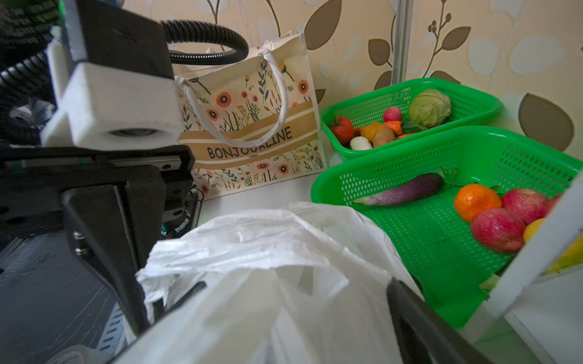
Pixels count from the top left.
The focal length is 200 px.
**Question:** Would the gripper still be short of the baskets near <347, 176> after advancing 43 centimetres in the direction it points?
(a) No
(b) Yes
**Answer:** a

**Question:** Which way to the baskets near <347, 176> from the tool tip, left or right?
(a) left
(b) right
**Answer:** b

